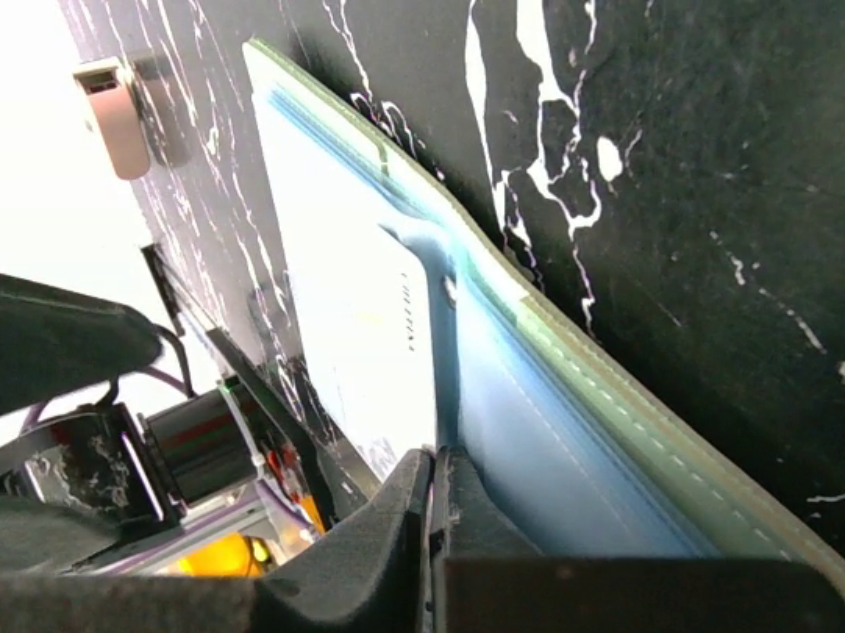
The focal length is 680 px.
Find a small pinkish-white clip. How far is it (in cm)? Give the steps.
Pixel: (105, 78)
Opposite edges: (97, 62), (145, 172)
Span in pixels = sqrt((145 - 97)^2 + (172 - 62)^2) = 120 px
Actual span ≈ 6.1 cm
Distance from the camera = focal length * actual span / span in pixels = 680 * 6.1 / 120 = 34.6 cm
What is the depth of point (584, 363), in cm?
8.8
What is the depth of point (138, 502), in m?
0.363
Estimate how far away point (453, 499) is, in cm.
10.9
